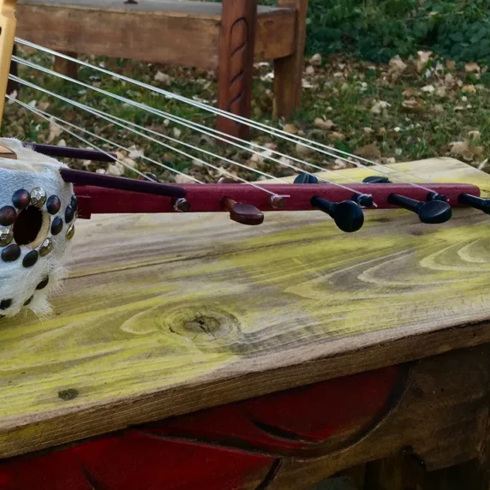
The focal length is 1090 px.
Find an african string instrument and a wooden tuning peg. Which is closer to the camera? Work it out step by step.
African string instrument: pixel (30, 193), depth ≈ 62.1 cm
Wooden tuning peg: pixel (423, 208), depth ≈ 80.9 cm
Depths: 62.1 < 80.9
Closer to the camera: african string instrument
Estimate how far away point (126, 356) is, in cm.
65.0
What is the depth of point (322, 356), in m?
0.65
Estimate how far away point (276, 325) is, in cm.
68.6
